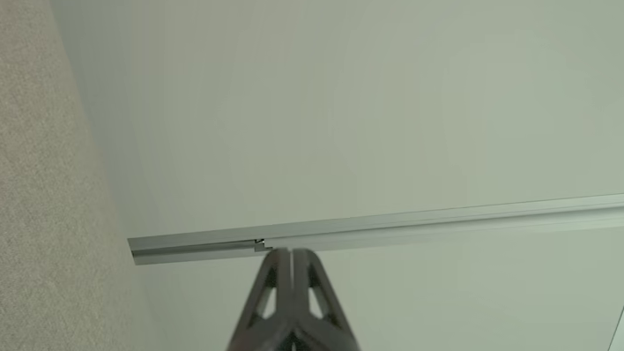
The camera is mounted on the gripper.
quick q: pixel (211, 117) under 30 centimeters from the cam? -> No
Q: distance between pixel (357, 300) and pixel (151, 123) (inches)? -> 20.2 inches
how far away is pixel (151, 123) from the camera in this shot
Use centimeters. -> 68.0 centimeters
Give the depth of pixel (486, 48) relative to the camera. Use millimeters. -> 685 millimeters
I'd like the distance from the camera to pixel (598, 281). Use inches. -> 34.6 inches
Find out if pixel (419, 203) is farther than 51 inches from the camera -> No
